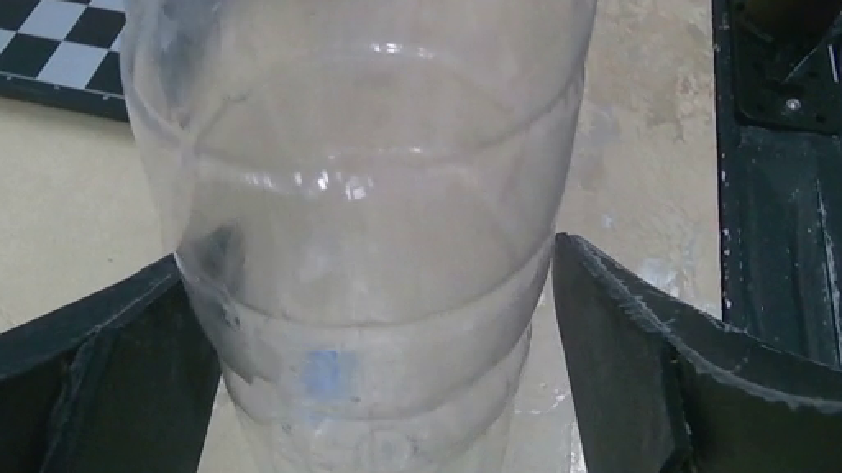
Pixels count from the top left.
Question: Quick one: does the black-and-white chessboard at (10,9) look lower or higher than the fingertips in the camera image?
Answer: higher

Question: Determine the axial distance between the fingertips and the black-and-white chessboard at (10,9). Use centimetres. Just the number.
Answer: 30.0

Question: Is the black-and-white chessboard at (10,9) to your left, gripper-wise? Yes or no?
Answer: yes

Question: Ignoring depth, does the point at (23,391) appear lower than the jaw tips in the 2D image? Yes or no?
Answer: yes

